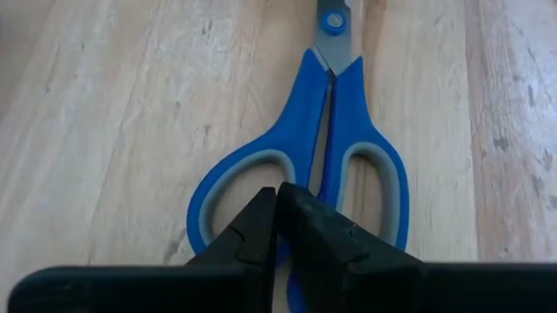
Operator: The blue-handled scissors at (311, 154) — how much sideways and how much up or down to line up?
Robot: 1.3 centimeters to the right; 1.0 centimeters up
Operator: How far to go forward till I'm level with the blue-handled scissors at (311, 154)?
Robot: 1.4 centimeters
